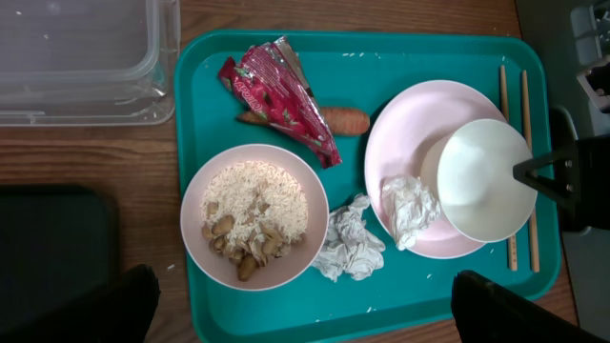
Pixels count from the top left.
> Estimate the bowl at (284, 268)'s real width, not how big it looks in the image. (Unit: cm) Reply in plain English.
Around 12.0 cm across.
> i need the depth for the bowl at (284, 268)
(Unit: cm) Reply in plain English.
Looks like 27.1 cm.
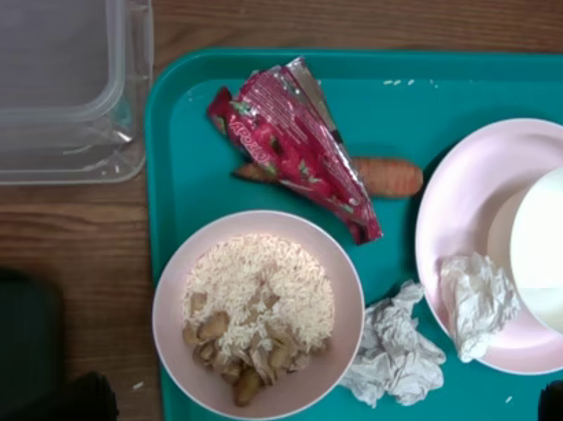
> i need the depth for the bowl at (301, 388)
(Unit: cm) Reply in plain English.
Looks like 27.1 cm.
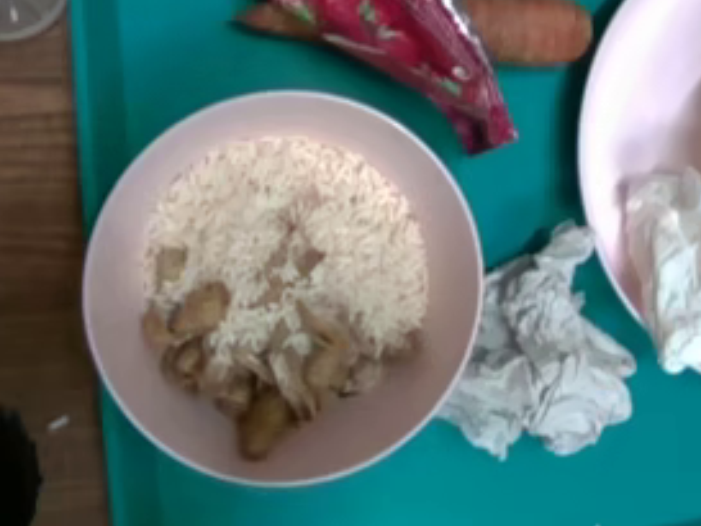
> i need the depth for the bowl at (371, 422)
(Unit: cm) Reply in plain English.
Looks like 27.1 cm.
